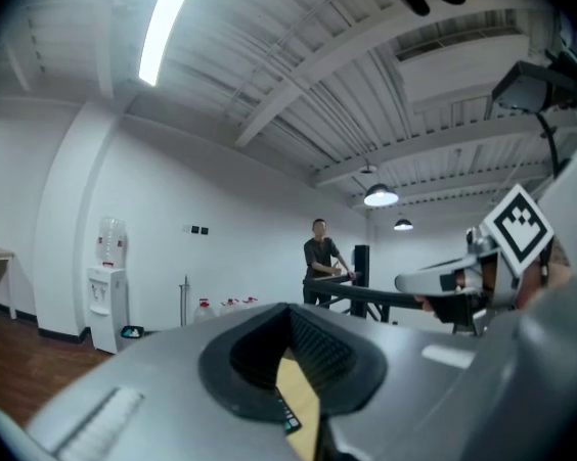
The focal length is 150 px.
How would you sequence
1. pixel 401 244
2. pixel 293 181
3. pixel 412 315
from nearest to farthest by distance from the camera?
1. pixel 293 181
2. pixel 412 315
3. pixel 401 244

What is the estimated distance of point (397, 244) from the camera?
168.15 inches

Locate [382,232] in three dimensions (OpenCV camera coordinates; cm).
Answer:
(307.9, 6.8, 466.7)

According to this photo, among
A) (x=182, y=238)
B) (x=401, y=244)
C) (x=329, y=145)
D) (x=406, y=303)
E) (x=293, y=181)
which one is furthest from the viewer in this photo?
(x=401, y=244)

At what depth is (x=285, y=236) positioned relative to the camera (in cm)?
249.5

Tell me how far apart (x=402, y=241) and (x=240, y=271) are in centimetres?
472.6

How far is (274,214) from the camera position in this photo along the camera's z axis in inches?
93.23

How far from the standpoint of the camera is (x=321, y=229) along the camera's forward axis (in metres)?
1.680

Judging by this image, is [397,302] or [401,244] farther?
[401,244]

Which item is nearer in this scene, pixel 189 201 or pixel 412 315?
pixel 189 201

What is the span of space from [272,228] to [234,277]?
903 millimetres

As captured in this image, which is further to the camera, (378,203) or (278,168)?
(278,168)

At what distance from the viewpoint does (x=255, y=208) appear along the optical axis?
213.5cm

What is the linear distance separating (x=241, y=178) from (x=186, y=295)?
163.4 centimetres

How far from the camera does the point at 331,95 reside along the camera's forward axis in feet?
4.314

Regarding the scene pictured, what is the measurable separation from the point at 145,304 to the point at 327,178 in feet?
10.605

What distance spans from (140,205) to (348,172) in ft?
9.580

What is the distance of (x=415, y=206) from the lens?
3998mm

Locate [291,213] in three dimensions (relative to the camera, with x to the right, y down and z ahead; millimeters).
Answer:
(44, -297, 2600)

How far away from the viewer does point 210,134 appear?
163.7 centimetres

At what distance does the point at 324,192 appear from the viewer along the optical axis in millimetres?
3280

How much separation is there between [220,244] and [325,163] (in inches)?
88.61

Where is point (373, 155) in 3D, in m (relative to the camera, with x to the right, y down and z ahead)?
(1.348, -1.169, 2.125)
